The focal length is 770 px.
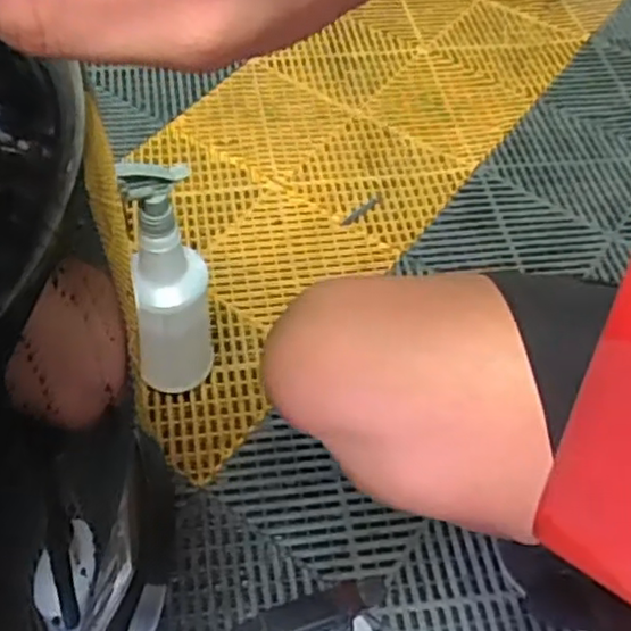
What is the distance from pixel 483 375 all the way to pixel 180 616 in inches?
15.90

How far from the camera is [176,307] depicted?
71.7 centimetres

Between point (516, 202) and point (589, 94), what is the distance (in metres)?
0.267

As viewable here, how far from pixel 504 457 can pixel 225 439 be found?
1.333 feet

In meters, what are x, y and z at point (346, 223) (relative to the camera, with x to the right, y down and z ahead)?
(0.039, -0.119, 1.000)

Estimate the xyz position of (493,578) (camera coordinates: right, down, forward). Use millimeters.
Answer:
(165, 244, 738)

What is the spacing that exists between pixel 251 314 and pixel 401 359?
0.448 meters

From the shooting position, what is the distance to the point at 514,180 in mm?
1062

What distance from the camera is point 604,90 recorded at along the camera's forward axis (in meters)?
1.190

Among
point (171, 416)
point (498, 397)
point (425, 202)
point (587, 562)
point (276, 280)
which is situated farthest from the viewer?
point (425, 202)

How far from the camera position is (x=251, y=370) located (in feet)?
2.836

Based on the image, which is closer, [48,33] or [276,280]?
[48,33]

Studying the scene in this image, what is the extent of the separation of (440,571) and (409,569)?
0.093 feet

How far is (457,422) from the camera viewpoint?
18.39 inches

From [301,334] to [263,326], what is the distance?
1.331 feet

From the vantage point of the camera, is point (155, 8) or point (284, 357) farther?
point (284, 357)

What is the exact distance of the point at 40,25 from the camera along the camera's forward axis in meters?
0.150

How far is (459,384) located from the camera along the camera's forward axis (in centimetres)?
46.9

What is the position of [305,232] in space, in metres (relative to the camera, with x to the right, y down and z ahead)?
(-0.014, -0.106, 0.984)

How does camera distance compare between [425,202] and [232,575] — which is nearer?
[232,575]

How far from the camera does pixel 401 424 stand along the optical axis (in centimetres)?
47.7

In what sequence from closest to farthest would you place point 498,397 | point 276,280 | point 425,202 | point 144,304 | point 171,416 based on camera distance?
point 498,397 < point 144,304 < point 171,416 < point 276,280 < point 425,202

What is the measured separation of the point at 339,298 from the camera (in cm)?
50.8
